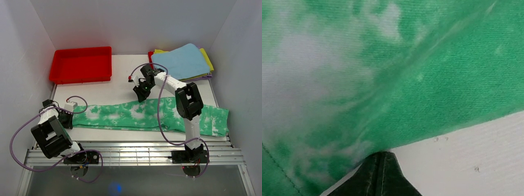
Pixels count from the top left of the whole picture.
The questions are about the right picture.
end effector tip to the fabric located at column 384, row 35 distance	69 mm.
